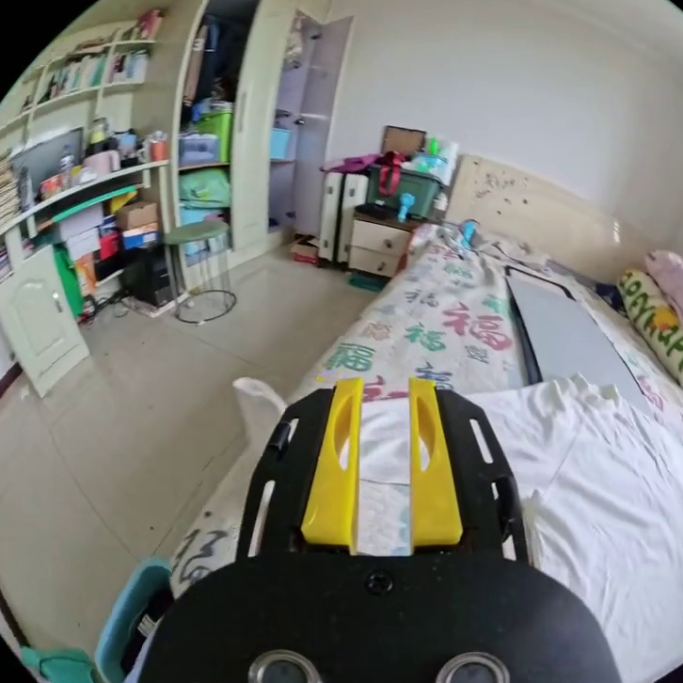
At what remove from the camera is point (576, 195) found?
1.426 m

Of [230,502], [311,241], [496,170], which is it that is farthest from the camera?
[311,241]

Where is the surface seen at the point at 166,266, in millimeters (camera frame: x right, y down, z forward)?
(-1159, -512, 1534)

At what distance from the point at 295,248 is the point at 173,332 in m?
1.337

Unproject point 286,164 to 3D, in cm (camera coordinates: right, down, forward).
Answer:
(-59.5, -175.5, 233.0)

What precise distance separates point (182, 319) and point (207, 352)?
1.429 feet

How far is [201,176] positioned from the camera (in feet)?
5.274

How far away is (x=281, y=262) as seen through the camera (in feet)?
7.825

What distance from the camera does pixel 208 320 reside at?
1.595 meters

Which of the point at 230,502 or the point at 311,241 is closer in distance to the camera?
the point at 230,502

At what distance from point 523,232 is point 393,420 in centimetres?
216.9

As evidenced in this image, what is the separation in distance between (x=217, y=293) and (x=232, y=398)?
1046mm

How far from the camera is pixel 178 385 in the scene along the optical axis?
1.163m

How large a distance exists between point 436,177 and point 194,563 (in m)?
2.284

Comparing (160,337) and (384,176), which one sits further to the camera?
(384,176)

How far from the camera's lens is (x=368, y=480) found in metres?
0.359

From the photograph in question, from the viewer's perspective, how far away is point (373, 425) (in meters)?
0.436

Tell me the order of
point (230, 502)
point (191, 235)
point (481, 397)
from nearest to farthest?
point (230, 502) → point (481, 397) → point (191, 235)

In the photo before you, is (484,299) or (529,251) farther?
(529,251)

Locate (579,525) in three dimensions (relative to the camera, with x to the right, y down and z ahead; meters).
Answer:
(0.393, 0.301, 0.249)

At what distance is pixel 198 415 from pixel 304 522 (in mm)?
1184

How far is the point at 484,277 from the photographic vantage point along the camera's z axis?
118.4cm

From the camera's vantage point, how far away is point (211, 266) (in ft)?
6.452
